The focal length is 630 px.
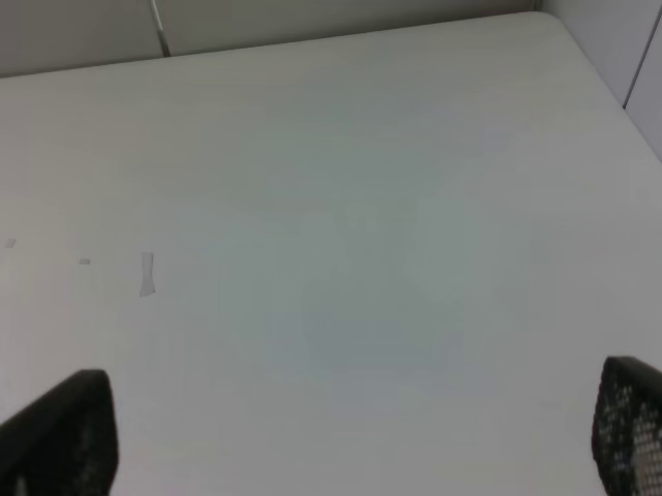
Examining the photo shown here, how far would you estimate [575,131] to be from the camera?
21.75 inches

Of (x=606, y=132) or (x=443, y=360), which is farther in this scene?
(x=606, y=132)

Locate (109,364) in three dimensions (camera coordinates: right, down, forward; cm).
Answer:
(-14.8, 7.6, 41.9)

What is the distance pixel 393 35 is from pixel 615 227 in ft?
1.020

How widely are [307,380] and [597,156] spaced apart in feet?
1.025

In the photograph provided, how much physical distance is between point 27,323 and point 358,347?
22.9 centimetres

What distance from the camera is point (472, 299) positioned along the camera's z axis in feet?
1.457

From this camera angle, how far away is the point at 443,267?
46.3 centimetres

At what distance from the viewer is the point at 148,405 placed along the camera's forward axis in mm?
403

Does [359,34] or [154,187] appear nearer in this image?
[154,187]

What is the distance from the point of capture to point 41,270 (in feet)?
1.541

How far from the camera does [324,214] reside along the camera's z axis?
1.646 ft

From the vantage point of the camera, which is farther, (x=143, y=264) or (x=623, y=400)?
(x=143, y=264)

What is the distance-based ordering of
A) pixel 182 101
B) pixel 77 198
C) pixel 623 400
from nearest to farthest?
pixel 623 400 < pixel 77 198 < pixel 182 101

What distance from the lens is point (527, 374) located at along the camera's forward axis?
1.321 ft

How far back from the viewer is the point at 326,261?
0.471 m

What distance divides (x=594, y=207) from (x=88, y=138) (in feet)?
1.416

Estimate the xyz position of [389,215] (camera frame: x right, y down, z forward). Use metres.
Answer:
(0.045, -0.027, 0.499)

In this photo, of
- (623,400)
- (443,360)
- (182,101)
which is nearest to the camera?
(623,400)

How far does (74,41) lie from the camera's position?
615mm

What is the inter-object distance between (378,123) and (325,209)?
0.114m

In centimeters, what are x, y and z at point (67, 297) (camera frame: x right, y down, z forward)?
(-18.9, 3.4, 45.3)

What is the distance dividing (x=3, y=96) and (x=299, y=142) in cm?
29.4
